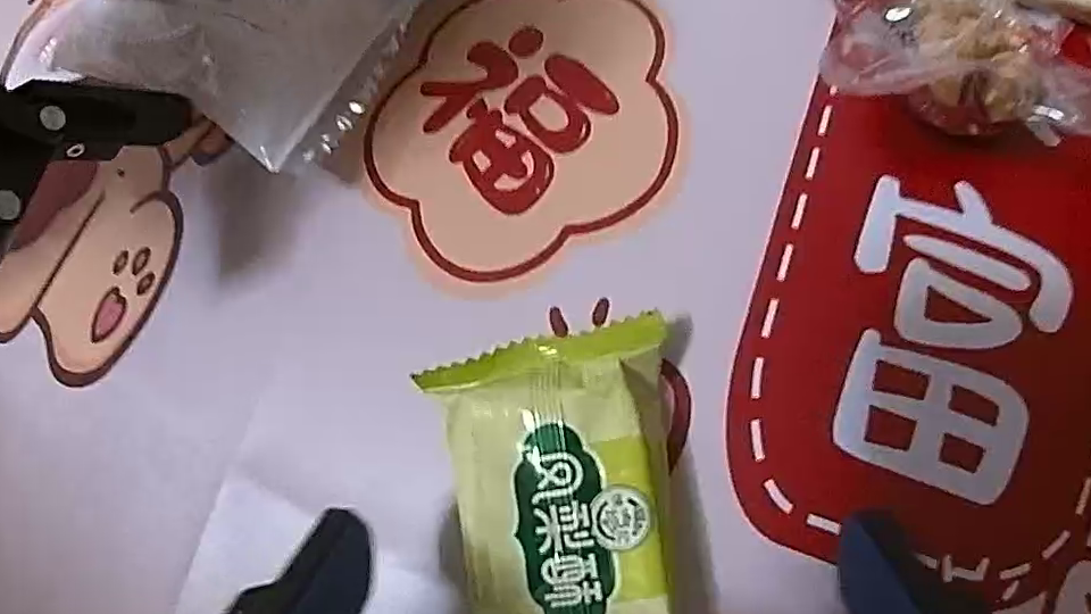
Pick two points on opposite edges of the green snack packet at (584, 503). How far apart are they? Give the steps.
Real size ≈ 3.8 cm
Opposite edges: (457, 520), (669, 492)
Apparent size = √((669 - 457)² + (520 - 492)²) = 214 px
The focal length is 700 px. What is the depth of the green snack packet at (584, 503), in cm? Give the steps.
Depth = focal length · real size / apparent size = 700 · 3.8 / 214 = 12.4 cm
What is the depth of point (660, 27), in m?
0.168
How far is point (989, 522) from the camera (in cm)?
12.3
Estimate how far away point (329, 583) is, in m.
0.092
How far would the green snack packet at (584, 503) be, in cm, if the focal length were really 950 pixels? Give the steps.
Depth = focal length · real size / apparent size = 950 · 3.8 / 214 = 16.9 cm
